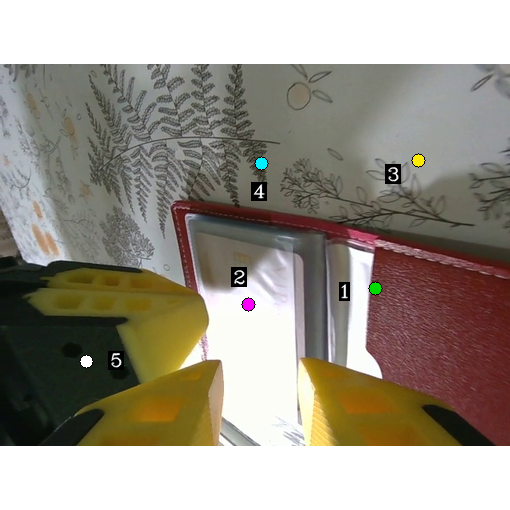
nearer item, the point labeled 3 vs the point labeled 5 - The point labeled 3
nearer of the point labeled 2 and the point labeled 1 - The point labeled 1
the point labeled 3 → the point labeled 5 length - 118 millimetres
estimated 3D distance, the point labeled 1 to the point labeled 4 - 60 millimetres
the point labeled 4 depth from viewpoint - 115 millimetres
